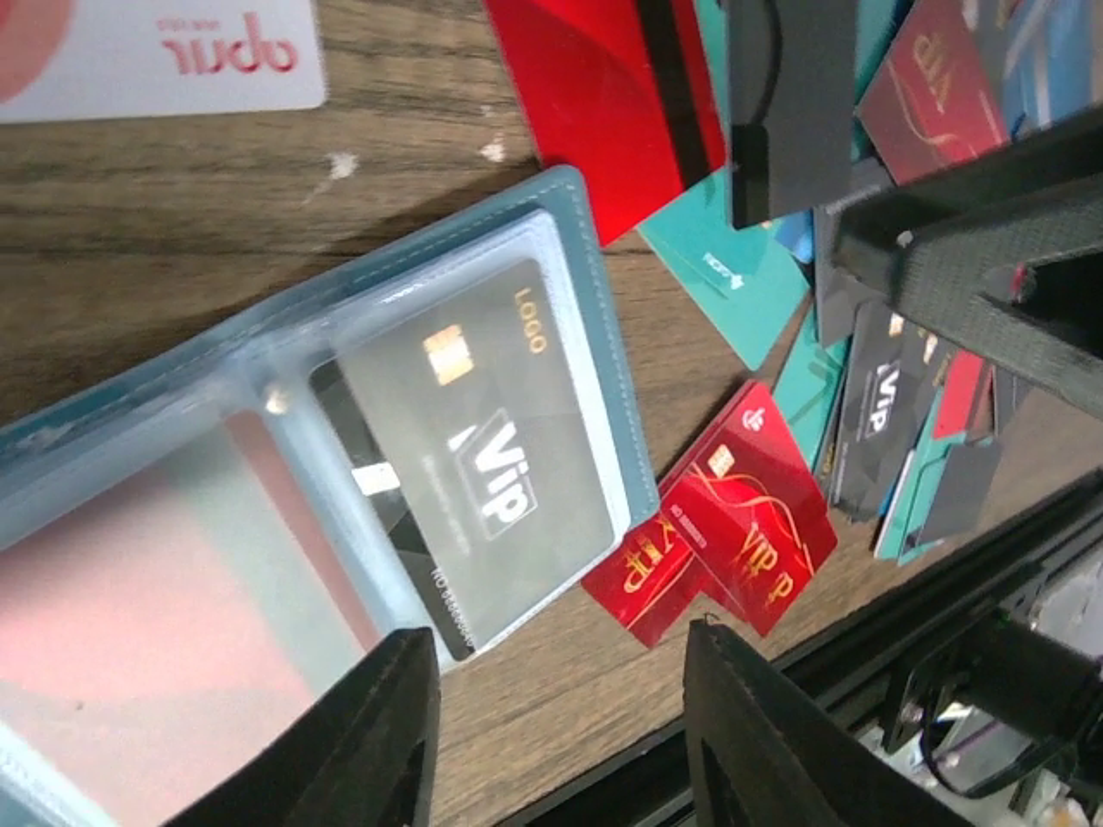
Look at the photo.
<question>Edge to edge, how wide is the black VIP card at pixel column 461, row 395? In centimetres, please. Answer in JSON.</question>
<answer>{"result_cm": 5.3}</answer>
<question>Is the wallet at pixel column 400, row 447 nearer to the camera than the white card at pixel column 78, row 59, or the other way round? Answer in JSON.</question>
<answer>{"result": "white card"}</answer>
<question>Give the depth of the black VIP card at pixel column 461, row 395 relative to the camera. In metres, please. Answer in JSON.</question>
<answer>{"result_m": 0.145}</answer>
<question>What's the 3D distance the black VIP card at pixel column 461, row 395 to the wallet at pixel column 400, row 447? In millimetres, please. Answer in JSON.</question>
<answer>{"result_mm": 17}</answer>
